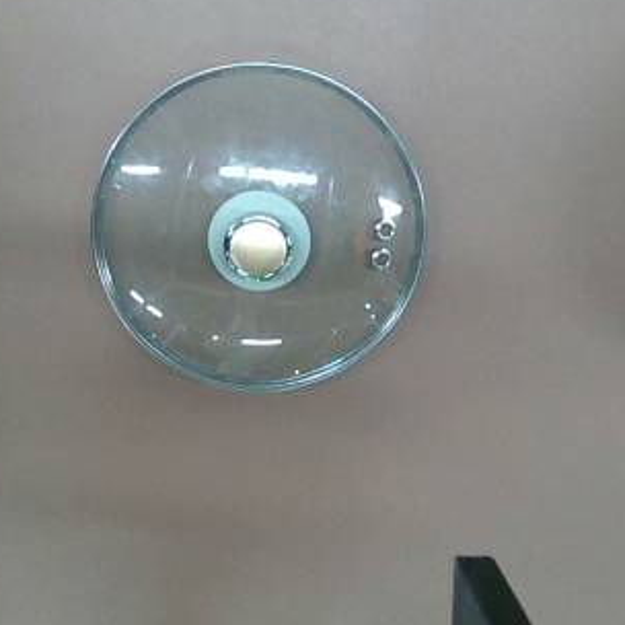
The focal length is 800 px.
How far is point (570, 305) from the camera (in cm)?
59.0
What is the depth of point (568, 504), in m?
0.625
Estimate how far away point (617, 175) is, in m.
0.569
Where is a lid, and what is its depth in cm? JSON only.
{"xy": [258, 212], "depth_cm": 52.9}
